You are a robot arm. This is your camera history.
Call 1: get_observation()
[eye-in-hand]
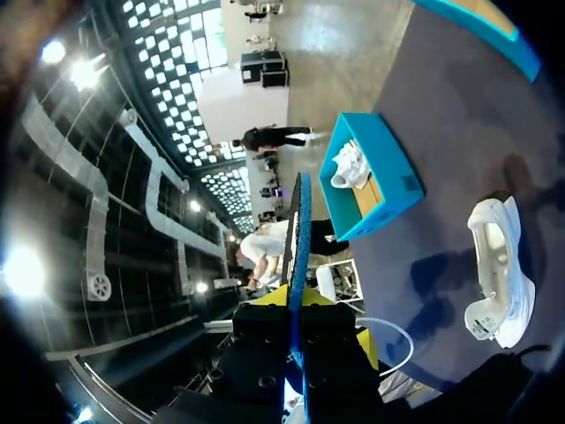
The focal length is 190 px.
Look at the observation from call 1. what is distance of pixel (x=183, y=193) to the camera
642 centimeters.
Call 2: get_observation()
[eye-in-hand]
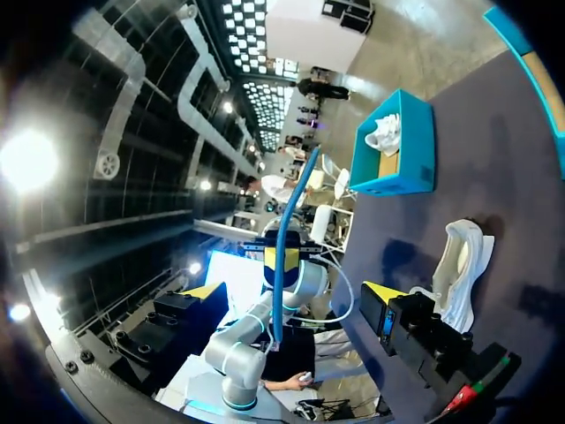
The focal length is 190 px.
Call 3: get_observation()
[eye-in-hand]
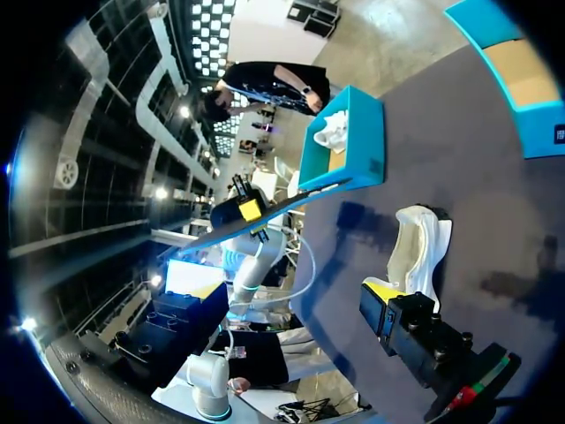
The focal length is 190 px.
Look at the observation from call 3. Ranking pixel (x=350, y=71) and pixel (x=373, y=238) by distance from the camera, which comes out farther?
Pixel (x=350, y=71).
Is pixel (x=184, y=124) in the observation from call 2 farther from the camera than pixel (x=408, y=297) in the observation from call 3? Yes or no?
Yes.
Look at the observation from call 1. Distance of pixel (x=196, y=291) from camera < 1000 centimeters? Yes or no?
Yes.
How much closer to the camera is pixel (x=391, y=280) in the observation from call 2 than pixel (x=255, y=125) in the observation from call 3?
619 centimeters.
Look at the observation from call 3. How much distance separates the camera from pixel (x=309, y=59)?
402 centimeters.
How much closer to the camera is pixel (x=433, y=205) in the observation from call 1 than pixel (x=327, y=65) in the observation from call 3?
272 centimeters.
